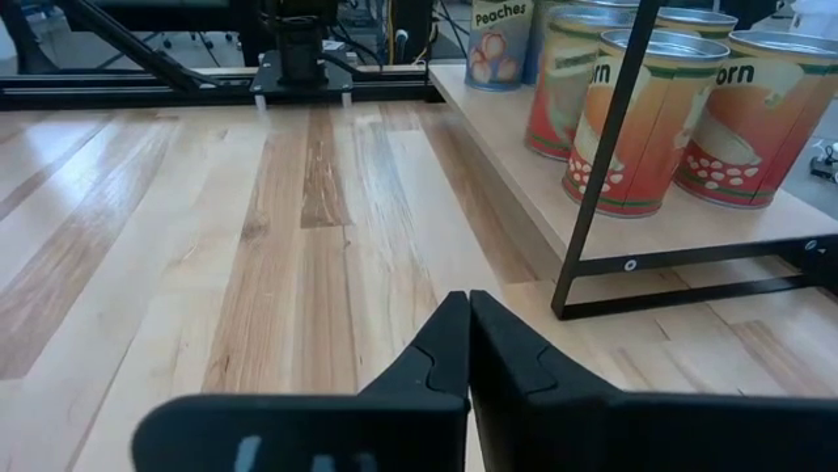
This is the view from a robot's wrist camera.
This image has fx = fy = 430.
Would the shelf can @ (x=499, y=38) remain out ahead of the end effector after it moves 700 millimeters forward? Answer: No
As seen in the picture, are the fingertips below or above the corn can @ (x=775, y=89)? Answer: Below
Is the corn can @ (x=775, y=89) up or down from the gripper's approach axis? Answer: Up
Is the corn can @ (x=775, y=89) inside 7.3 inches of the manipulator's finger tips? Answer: No
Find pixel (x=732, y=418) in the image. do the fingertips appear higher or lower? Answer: Higher
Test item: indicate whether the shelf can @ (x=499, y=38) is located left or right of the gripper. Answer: Right
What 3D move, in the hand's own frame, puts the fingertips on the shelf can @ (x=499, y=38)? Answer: 69 millimeters right, 97 millimeters up and 395 millimeters forward
